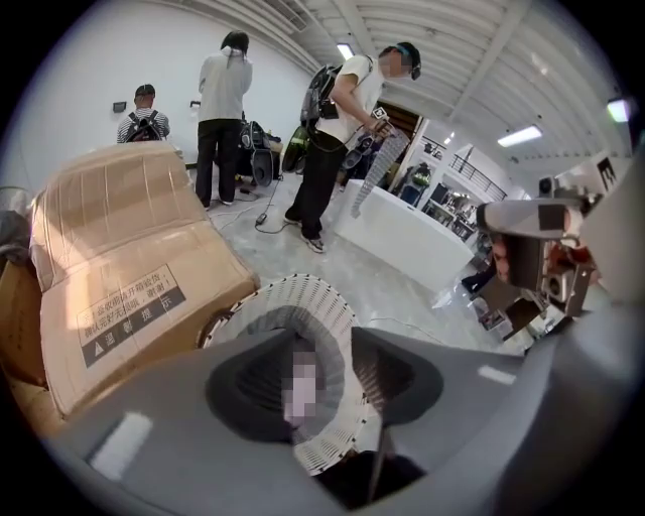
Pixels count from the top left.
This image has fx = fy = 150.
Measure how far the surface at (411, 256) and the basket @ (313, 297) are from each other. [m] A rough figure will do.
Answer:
1.3 metres
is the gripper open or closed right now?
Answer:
at least partly open
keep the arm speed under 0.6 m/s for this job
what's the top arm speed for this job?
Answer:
0.6 m/s
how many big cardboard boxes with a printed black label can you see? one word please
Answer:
one
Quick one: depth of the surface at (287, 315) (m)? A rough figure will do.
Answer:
0.5 metres
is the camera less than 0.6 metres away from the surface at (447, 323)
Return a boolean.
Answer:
false
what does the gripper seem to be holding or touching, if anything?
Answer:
looks like a white woven basket
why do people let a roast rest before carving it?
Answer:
resting helps the meat hold on to its juices when it's cut.
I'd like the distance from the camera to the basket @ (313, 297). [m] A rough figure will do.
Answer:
0.5 metres
